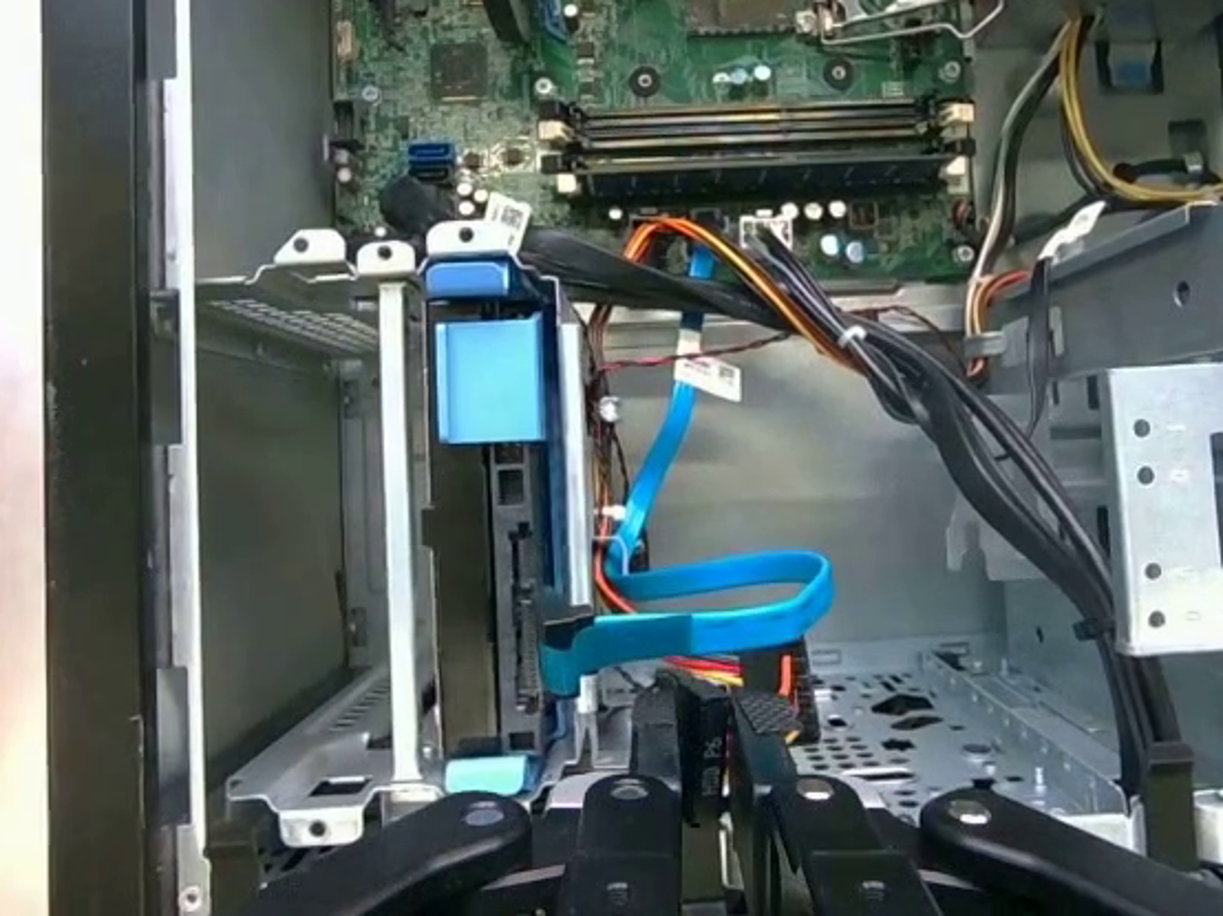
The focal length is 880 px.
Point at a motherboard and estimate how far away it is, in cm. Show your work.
Pixel: (579, 34)
Endpoints: (336, 69), (965, 69)
Apparent size = 965 - 336 = 629 px
Real size ≈ 24.4 cm
Depth = focal length * real size / apparent size = 880 * 24.4 / 629 = 34.1 cm
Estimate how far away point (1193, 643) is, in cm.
18.3
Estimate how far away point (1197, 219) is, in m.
0.204
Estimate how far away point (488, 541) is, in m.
0.193
